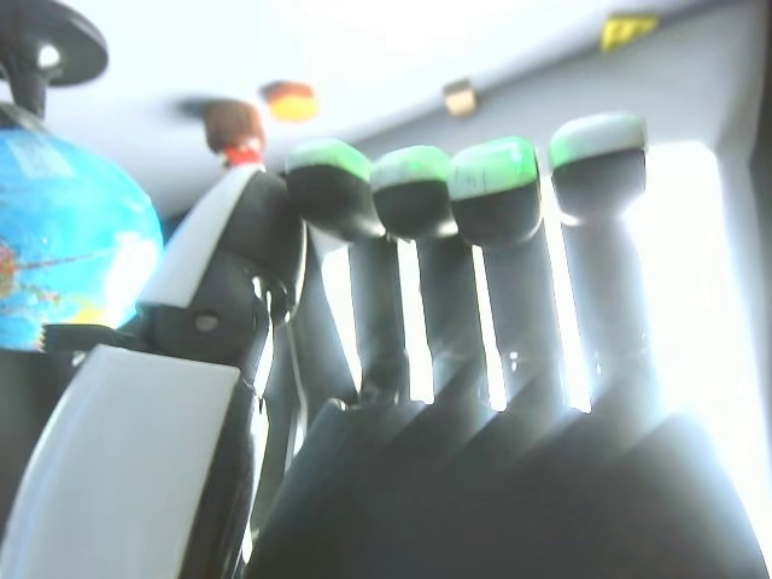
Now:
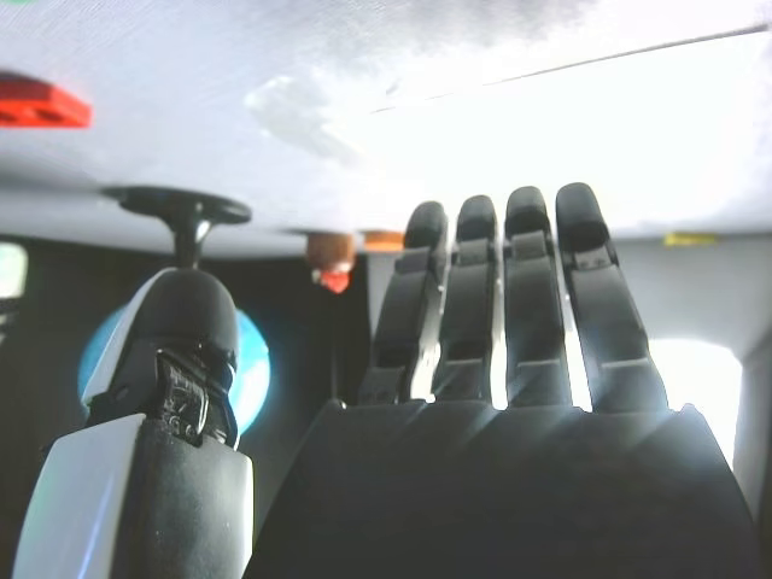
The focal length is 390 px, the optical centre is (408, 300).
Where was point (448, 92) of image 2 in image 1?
out of view
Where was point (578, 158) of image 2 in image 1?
out of view
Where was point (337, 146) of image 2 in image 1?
out of view
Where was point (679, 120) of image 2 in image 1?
out of view
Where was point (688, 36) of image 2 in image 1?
out of view
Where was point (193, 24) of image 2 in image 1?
out of view
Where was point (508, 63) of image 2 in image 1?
out of view
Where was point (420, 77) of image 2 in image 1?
out of view
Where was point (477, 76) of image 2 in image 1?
out of view
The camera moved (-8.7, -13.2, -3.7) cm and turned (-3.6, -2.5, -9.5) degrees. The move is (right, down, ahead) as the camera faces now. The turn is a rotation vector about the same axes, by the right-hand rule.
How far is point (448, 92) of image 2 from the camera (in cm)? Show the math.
In image 1: out of view, so can't triangulate
Depth by eye ≈ 15.6 cm
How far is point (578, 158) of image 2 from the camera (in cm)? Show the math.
In image 1: out of view, so can't triangulate
Depth by eye ≈ 21.6 cm
